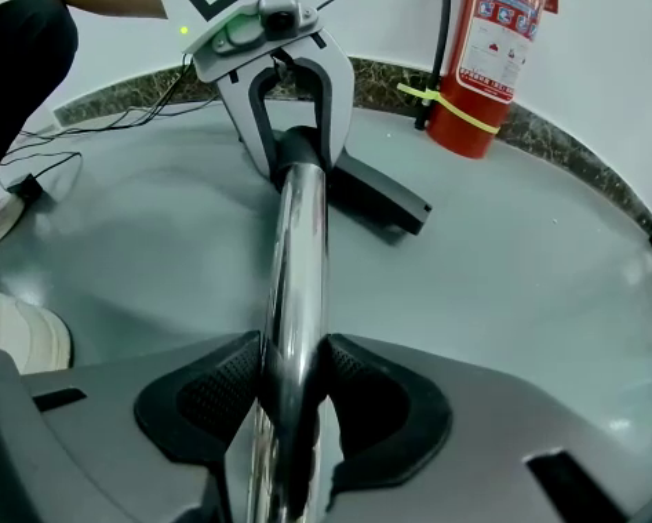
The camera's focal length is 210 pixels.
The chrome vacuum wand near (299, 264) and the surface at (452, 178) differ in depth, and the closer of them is the chrome vacuum wand near (299, 264).
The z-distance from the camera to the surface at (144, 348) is 5.3 in.
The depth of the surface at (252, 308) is 6.6 in.
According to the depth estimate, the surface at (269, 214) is 8.4 in from the camera.
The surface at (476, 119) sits 10.5 in from the camera.
